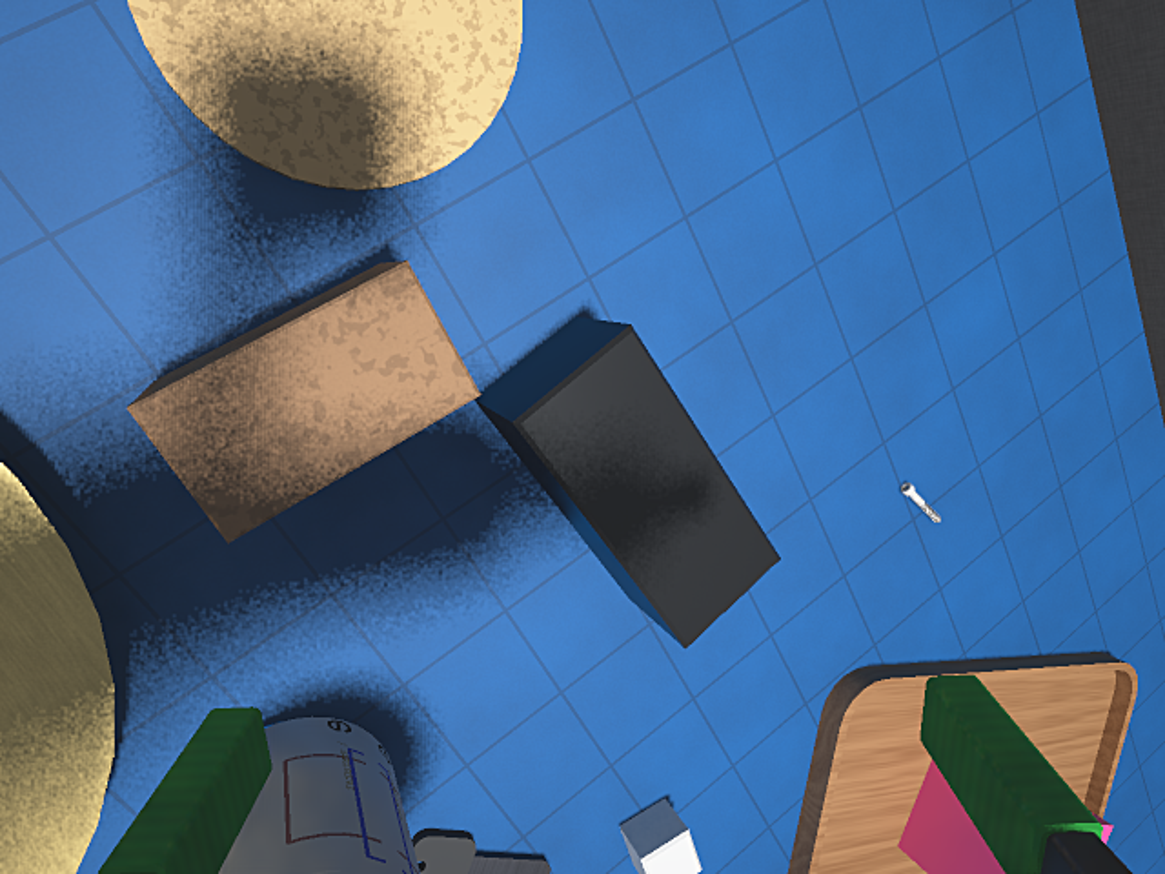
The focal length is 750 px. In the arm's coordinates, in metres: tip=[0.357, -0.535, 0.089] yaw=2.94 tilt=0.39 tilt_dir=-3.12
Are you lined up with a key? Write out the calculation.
Key: at (466, 858)
Going straight down, the gripper lands at: (440, 513)
Offset right in the image ≈ -0.002 m
Offset up in the image ≈ -0.116 m
Image right, in the arm's axes = (cos(yaw), sin(yaw)) = (cos(2.94), sin(2.94)) = (-0.980, 0.200)
Image up, in the arm's axes = (-sin(yaw), cos(yaw)) = (-0.200, -0.980)
Move = offset right · image right + offset up · image up = -0.002 · (-0.980, 0.200) + (-0.116) · (-0.200, -0.980) = (0.025, 0.113) m
New position = tip + move = (0.357, -0.535) + (0.025, 0.113) = (0.382, -0.422) m
Length of the move = √(0.025² + 0.113²) = 0.116 m
Lined up (within 0.02 m)? 0.116 ≥ 0.02, so no
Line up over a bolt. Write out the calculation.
Bolt: at (920, 501)
Going straight down, the gripper lands at: (440, 513)
Offset right in the image ≈ 0.183 m
Offset up in the image ≈ -0.025 m
Image right, in the arm's axes = (cos(yaw), sin(yaw)) = (cos(2.94), sin(2.94)) = (-0.980, 0.200)
Image up, in the arm's axes = (-sin(yaw), cos(yaw)) = (-0.200, -0.980)
Move = offset right · image right + offset up · image up = 0.183 · (-0.980, 0.200) + (-0.025) · (-0.200, -0.980) = (-0.174, 0.061) m
New position = tip + move = (0.357, -0.535) + (-0.174, 0.061) = (0.183, -0.474) m
Length of the move = √((-0.174)² + 0.061²) = 0.184 m
Lined up to begin with (within 0.02 m)? 0.184 ≥ 0.02, so no
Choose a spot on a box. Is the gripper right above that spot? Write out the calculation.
Box: at (304, 397)
Going straight down, the gripper lands at: (440, 513)
Offset right in the image ≈ -0.035 m
Offset up in the image ≈ 0.044 m
Image right, in the arm's axes = (cos(yaw), sin(yaw)) = (cos(2.94), sin(2.94)) = (-0.980, 0.200)
Image up, in the arm's axes = (-sin(yaw), cos(yaw)) = (-0.200, -0.980)
Move = offset right · image right + offset up · image up = -0.035 · (-0.980, 0.200) + 0.044 · (-0.200, -0.980) = (0.026, -0.050) m
New position = tip + move = (0.357, -0.535) + (0.026, -0.050) = (0.383, -0.585) m
Length of the move = √(0.026² + (-0.050)²) = 0.056 m
Lined up (within 0.02 m)? 0.056 ≥ 0.02, so no
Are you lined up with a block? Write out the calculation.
Block: at (632, 474)
Going straight down, the gripper lands at: (440, 513)
Offset right in the image ≈ 0.043 m
Offset up in the image ≈ 0.015 m
Image right, in the arm's axes = (cos(yaw), sin(yaw)) = (cos(2.94), sin(2.94)) = (-0.980, 0.200)
Image up, in the arm's axes = (-sin(yaw), cos(yaw)) = (-0.200, -0.980)
Move = offset right · image right + offset up · image up = 0.043 · (-0.980, 0.200) + 0.015 · (-0.200, -0.980) = (-0.045, -0.006) m
New position = tip + move = (0.357, -0.535) + (-0.045, -0.006) = (0.312, -0.541) m
Length of the move = √((-0.045)² + (-0.006)²) = 0.045 m
Lined up (within 0.02 m)? 0.045 ≥ 0.02, so no
